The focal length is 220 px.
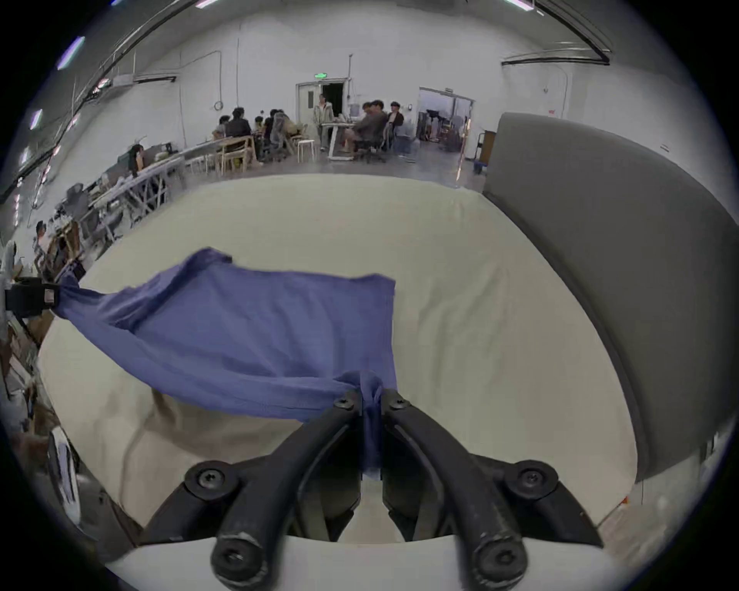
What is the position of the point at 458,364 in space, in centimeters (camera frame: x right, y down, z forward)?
(14.1, 10.9, 32.0)

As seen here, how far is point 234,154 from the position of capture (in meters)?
2.78

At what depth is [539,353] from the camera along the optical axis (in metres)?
0.33

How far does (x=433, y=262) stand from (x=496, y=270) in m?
0.18

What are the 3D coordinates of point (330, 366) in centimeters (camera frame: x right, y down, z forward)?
(-3.7, 6.7, 19.9)

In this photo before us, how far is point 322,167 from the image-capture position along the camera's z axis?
3262 mm

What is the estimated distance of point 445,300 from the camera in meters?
0.42

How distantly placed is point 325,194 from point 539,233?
0.85 meters

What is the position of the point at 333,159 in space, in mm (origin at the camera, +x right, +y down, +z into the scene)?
(-685, -2595, 3606)

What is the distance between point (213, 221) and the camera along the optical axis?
64.1cm

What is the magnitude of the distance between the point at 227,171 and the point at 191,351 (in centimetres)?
485.4

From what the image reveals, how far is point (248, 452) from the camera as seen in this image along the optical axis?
0.451 ft

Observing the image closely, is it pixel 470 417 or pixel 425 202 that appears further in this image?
pixel 425 202

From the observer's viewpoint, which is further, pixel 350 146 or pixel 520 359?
pixel 350 146

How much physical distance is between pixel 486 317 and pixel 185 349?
49.0cm

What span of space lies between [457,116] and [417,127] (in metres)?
1.32

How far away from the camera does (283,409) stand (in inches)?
6.27

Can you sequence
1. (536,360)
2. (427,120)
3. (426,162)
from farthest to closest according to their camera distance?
(427,120) → (426,162) → (536,360)

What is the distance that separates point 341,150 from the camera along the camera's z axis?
3799 millimetres

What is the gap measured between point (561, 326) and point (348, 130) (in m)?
4.16

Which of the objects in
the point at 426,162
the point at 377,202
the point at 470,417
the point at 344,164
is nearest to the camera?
the point at 470,417

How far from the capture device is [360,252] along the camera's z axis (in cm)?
52.1

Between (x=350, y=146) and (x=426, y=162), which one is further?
(x=426, y=162)
